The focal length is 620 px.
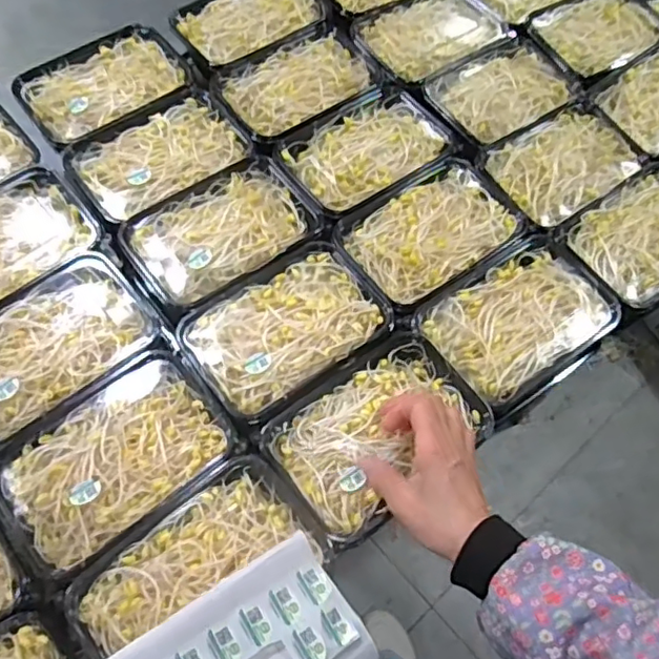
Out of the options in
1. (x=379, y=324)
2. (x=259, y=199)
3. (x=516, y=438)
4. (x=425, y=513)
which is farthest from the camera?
(x=516, y=438)

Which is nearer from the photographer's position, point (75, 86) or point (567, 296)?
point (567, 296)

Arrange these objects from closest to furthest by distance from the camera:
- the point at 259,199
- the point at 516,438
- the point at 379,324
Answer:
the point at 379,324 < the point at 259,199 < the point at 516,438

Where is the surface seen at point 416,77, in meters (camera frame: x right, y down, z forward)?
(0.104, -0.302, 0.755)

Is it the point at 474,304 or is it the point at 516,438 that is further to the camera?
the point at 516,438

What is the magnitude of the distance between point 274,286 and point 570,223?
1.036 feet

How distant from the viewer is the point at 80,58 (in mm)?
728

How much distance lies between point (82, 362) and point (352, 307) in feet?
0.816

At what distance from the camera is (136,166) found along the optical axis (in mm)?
655

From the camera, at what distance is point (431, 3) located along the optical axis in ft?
2.668

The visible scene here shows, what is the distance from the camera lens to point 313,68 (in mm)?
736

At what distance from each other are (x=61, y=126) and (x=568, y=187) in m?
0.557

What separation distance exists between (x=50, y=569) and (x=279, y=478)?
185 millimetres

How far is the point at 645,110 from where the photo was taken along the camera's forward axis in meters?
0.747

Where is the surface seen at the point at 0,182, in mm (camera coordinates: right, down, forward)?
(-336, -150, 634)

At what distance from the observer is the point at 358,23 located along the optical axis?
77.5cm

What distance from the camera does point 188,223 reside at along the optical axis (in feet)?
2.034

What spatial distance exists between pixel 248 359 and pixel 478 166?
1.099ft

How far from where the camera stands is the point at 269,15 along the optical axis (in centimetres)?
77.8

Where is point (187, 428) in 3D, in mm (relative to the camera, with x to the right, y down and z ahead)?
(-120, 84, 522)

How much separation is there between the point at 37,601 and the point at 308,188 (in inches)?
17.72

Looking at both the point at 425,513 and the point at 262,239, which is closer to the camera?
the point at 425,513

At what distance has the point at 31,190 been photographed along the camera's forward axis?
62.6cm
